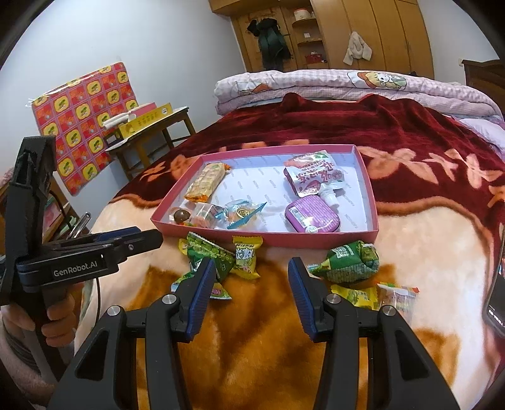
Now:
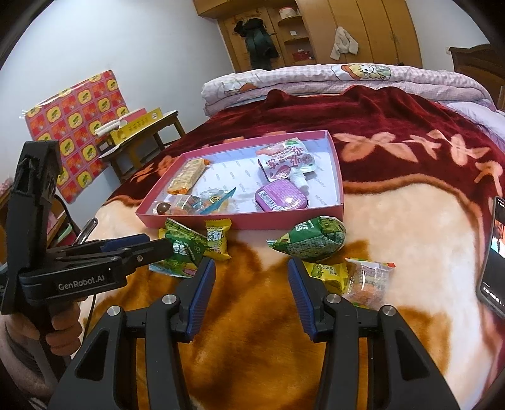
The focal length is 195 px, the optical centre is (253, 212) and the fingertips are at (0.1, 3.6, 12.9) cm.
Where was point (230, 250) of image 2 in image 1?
[258, 269]
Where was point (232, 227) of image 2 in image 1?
[263, 245]
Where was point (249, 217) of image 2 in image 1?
[282, 236]
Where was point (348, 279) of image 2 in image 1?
[378, 303]
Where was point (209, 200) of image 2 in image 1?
[236, 213]
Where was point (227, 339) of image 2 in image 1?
[258, 362]
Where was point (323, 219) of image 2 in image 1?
[364, 247]
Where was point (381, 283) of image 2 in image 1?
[409, 309]
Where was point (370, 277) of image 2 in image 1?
[400, 303]
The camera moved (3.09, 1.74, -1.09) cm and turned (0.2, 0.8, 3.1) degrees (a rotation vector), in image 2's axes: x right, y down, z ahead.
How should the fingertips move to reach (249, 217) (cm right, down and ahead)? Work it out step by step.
In image 1: (282, 236)
Lens distortion: small
Corrected for the turn = (282, 236) rotated by (-0.2, -0.8, -3.1) degrees = (281, 235)
Shift in x = 281 - 249 = 32 px
Pixels from centre = 281 - 253 = 28 px
Depth = (focal length × move right - pixels from centre × move ahead) / shift = (195 × 3.09 - 28 × (-1.09)) / 32 = (602.55 - (-30.52)) / 32 = 633.07 / 32 = 19.8 cm
Right of the camera = (x - centre x) × depth / focal length = (249 - 253) × 19.8 / 195 = -0.4 cm
Down from the camera = (y - centre y) × depth / focal length = (217 - 212) × 19.8 / 195 = 0.5 cm
From the fingertips = (right, down, depth) - fingertips = (-0.4, 0.5, 19.8) - (0.1, 3.6, 12.9) = (-0.5, -3.1, 6.9) cm
If I closed now, would that point be between the fingertips? no
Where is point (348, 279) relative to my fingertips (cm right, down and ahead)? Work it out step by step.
In image 1: (378, 303)
Lens distortion: too large to triangulate
Depth by eye ≈ 13.8 cm
Right of the camera ≈ 7.7 cm
Down from the camera ≈ 5.5 cm
From the fingertips = (right, down, depth) - fingertips = (7.7, 5.5, 13.8) - (0.1, 3.6, 12.9) = (7.6, 1.9, 0.9) cm
If I closed now, would that point be between the fingertips? no
